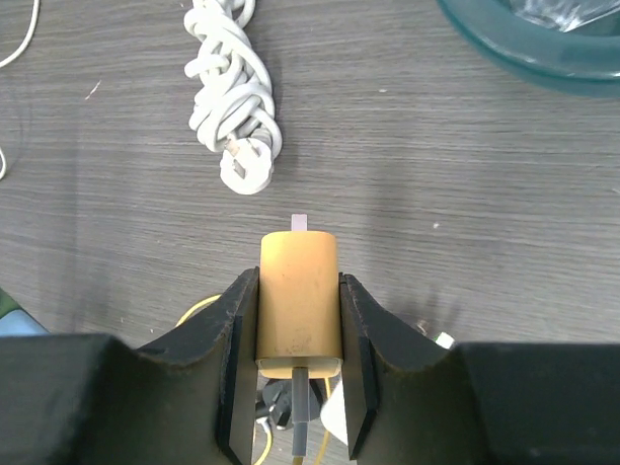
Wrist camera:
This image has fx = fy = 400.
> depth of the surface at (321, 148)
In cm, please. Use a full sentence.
In camera coordinates, the surface at (321, 148) has a depth of 26.8 cm.
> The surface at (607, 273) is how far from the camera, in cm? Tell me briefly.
The depth of the surface at (607, 273) is 21.3 cm.
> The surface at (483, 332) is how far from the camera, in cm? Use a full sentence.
The photo places the surface at (483, 332) at a depth of 23.8 cm.
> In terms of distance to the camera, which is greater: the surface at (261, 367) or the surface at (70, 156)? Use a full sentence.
As for the surface at (261, 367) and the surface at (70, 156), the farther away is the surface at (70, 156).
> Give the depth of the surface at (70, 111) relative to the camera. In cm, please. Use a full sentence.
The surface at (70, 111) has a depth from the camera of 35.5 cm.
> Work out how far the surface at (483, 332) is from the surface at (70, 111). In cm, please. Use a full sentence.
The surface at (483, 332) and the surface at (70, 111) are 38.2 cm apart.
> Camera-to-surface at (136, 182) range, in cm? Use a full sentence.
As far as I can tell, the surface at (136, 182) is 33.2 cm from the camera.
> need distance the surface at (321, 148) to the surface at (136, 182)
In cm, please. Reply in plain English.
Straight-line distance, the surface at (321, 148) to the surface at (136, 182): 16.7 cm.
